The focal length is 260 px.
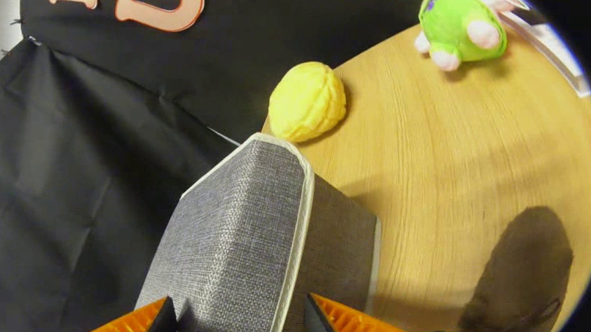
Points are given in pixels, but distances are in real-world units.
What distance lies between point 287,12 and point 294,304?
0.697 metres

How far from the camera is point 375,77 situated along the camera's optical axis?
0.463m

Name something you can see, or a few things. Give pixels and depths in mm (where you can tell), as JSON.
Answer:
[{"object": "yellow ball-shaped toy", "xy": [308, 101], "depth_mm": 420}, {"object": "black cloth wall", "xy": [43, 200], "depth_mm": 581}, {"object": "wooden table", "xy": [459, 160], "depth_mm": 243}, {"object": "grey fabric storage box", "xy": [239, 277], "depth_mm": 139}, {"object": "green plush toy", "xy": [460, 25]}]

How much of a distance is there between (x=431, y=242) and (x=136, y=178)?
0.861m

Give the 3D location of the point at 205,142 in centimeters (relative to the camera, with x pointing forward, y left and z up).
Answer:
(90.6, 32.8, 10.4)

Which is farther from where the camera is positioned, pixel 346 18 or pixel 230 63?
pixel 230 63

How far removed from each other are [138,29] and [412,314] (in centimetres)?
101.4

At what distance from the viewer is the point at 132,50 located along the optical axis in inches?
27.53

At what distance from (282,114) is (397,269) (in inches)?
13.31

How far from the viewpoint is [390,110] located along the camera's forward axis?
38.3 centimetres

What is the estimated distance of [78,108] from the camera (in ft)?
2.279

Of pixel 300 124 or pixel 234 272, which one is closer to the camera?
pixel 234 272

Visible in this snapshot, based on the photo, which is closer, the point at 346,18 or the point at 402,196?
the point at 402,196

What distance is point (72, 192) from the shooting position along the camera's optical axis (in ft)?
2.118

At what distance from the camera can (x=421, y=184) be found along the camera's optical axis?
27.0 centimetres

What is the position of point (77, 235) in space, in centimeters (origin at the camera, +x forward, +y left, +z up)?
(62.4, 74.6, -26.2)

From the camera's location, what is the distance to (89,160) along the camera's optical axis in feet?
2.253

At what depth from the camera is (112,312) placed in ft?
1.984
